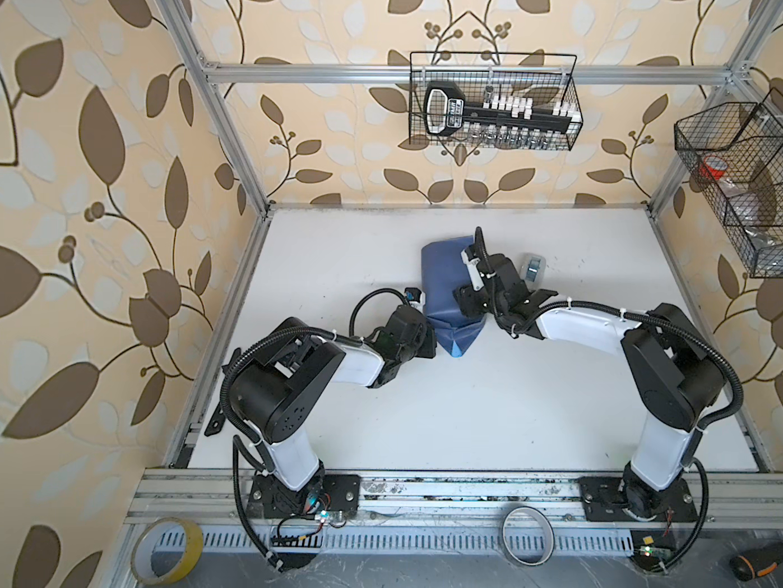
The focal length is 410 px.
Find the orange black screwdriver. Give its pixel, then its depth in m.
(748, 565), 0.666 m
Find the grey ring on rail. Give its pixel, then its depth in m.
(550, 546), 0.712 m
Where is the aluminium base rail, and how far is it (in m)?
(156, 497), 0.771 m
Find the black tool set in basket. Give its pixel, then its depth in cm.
(497, 120), 86.5 cm
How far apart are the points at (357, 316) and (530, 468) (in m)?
0.450
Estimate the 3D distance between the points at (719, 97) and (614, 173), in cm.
29.3
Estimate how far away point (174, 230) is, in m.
0.869
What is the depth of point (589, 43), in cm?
88.8
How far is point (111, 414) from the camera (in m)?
0.712
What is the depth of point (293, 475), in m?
0.612
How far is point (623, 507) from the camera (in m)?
0.740
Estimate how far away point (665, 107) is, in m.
1.012
